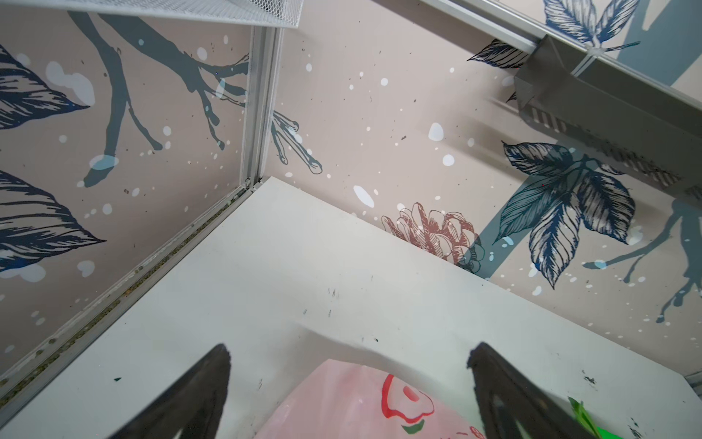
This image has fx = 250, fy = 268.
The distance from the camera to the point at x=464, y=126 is 18.5 in.
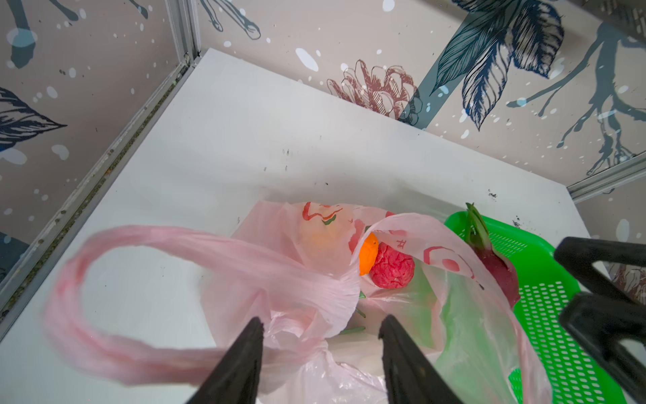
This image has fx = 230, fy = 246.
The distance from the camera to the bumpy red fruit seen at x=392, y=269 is 13.7 in.
